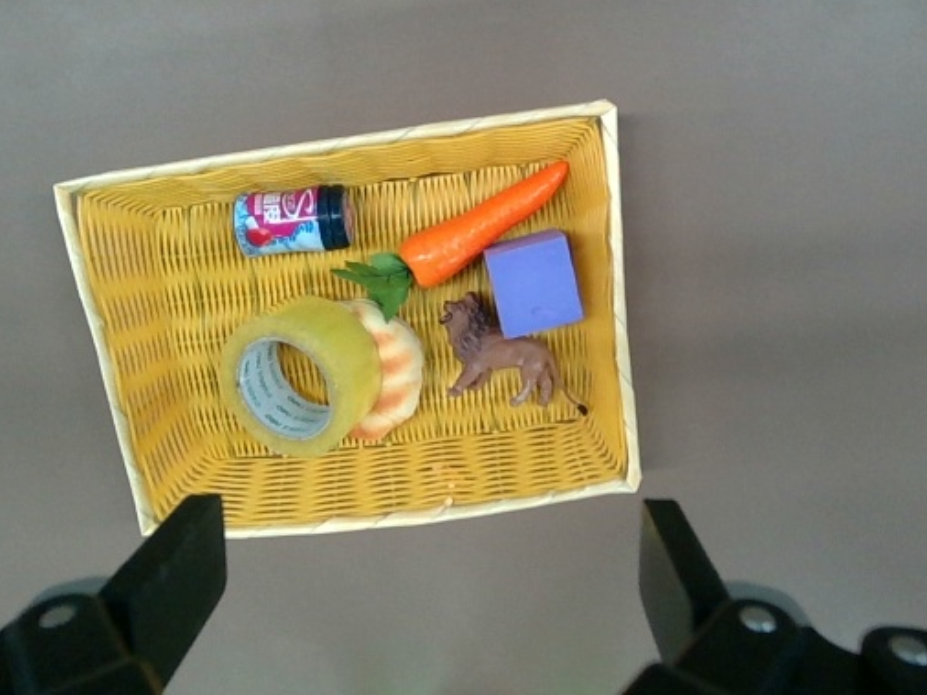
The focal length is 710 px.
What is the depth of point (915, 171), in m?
0.555
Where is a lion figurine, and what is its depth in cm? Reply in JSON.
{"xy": [479, 345], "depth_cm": 54.6}
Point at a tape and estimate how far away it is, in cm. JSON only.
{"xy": [295, 428], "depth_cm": 53.5}
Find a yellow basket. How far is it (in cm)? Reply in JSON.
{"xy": [165, 281], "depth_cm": 56.3}
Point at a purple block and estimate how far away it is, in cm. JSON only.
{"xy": [532, 274], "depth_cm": 50.5}
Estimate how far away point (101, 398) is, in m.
0.583
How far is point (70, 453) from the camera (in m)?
0.591
